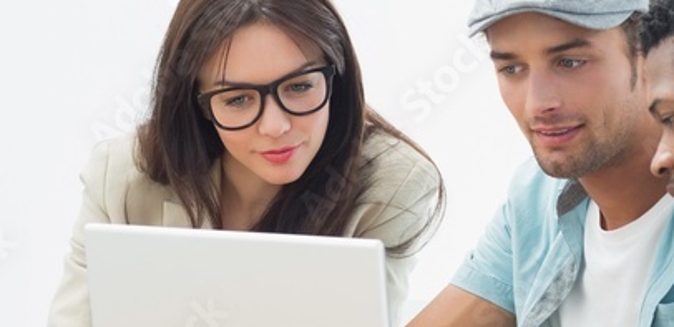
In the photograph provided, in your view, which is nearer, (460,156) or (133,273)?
(133,273)

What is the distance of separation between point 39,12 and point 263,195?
2.79ft

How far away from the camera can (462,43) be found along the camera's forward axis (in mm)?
3012

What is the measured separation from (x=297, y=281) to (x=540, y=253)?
0.67 metres

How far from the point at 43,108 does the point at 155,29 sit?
10.2 inches

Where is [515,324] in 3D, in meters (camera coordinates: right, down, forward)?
(0.24, 0.22, 2.10)

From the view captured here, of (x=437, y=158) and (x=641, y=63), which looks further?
(x=437, y=158)

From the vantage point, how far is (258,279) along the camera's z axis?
143 cm

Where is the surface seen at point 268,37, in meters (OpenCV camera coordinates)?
(-0.09, -0.17, 2.11)

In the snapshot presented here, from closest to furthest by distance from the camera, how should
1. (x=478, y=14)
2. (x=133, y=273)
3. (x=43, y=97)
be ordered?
1. (x=133, y=273)
2. (x=478, y=14)
3. (x=43, y=97)

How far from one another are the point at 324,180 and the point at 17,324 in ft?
3.20

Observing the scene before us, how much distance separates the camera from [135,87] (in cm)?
293

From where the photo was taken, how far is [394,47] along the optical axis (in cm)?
299

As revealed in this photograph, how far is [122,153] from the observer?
87.6 inches

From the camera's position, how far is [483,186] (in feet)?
9.97

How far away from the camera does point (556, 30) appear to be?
6.10ft

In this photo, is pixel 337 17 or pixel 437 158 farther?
pixel 437 158

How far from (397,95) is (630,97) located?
3.71 feet

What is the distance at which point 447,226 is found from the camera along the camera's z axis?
3.03 m

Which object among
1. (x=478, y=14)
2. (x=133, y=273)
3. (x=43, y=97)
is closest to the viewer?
(x=133, y=273)

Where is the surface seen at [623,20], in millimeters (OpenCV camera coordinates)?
(344, -171, 1875)

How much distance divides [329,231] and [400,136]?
0.68ft

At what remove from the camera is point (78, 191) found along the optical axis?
2.94 m
